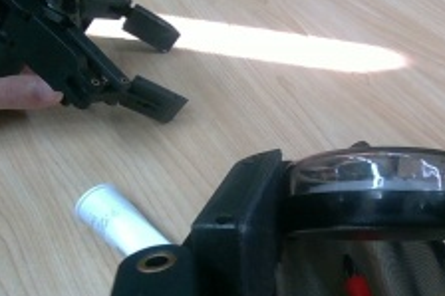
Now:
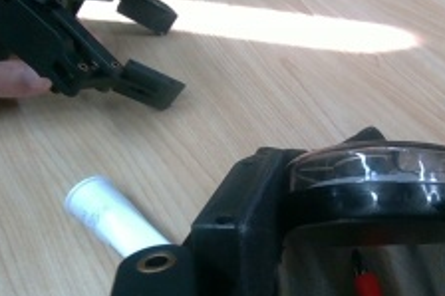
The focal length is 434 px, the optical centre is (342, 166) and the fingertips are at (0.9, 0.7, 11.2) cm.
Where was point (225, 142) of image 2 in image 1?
[225, 153]
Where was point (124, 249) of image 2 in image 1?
[129, 252]
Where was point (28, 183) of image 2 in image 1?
[38, 190]
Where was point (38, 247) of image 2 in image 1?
[47, 250]
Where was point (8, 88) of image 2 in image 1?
[21, 100]
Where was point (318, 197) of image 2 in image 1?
[318, 202]
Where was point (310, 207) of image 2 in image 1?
[310, 212]
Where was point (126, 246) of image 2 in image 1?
[132, 249]
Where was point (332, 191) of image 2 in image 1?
[331, 196]
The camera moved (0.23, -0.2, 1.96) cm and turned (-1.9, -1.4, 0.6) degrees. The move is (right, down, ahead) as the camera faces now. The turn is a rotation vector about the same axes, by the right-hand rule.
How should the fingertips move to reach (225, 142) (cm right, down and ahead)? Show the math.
Same point in image 1: (225, 153)
Lens distortion: small
With the camera's turn undone = (225, 153) rotated by (1.9, 1.4, -0.6) degrees = (236, 140)
Shift in x = 236 − 225 = 11 px
Pixels from centre = 236 − 342 = -106 px
Depth = (focal length × move right − pixels from centre × move ahead) / shift = (434 × 0.23 − (-106) × 1.96) / 11 = (99.82 − (-207.76)) / 11 = 307.58 / 11 = 28.0 cm
Right of the camera = (x − centre x) × depth / focal length = (225 − 342) × 28.0 / 434 = -7.5 cm
Down from the camera = (y − centre y) × depth / focal length = (142 − 166) × 28.0 / 434 = -1.5 cm
Offset = (right, down, depth) − fingertips = (-7.5, -1.5, 28.0) − (0.9, 0.7, 11.2) = (-8.4, -2.2, 16.8) cm
Between the fingers? no
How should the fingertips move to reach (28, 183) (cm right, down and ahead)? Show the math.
Same point in image 1: (38, 190)
Lens distortion: small
With the camera's turn undone = (38, 190) rotated by (1.9, 1.4, -0.6) degrees = (54, 178)
Shift in x = 54 − 28 = 26 px
Pixels from centre = 54 − 342 = -288 px
Depth = (focal length × move right − pixels from centre × move ahead) / shift = (434 × 0.23 − (-288) × 1.96) / 26 = (99.82 − (-564.48)) / 26 = 664.3 / 26 = 25.5 cm
Right of the camera ≈ -18.7 cm
Down from the camera ≈ 1.0 cm
Offset = (right, down, depth) − fingertips = (-18.7, 1.0, 25.5) − (0.9, 0.7, 11.2) = (-19.6, 0.3, 14.3) cm
Between the fingers? no
